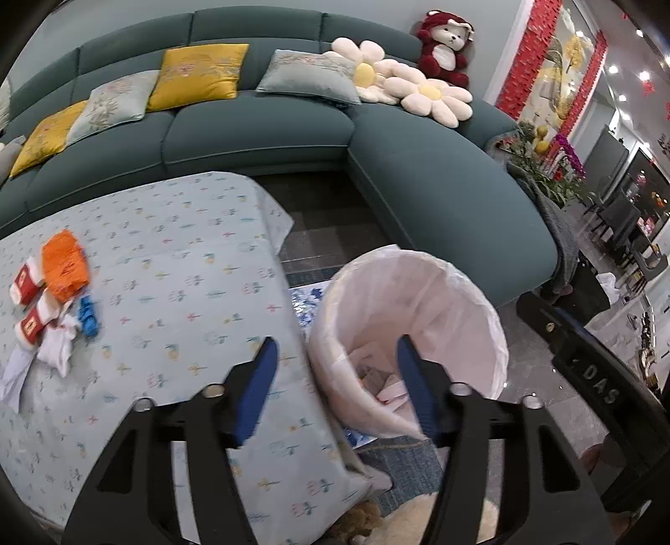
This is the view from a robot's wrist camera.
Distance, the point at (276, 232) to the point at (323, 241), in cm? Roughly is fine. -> 47 cm
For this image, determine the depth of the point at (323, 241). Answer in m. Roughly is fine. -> 1.00 m
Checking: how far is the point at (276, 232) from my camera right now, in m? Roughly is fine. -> 0.54 m
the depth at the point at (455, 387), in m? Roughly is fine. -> 0.07 m
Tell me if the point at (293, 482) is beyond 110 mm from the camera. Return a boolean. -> True
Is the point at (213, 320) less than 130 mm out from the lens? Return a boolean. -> False
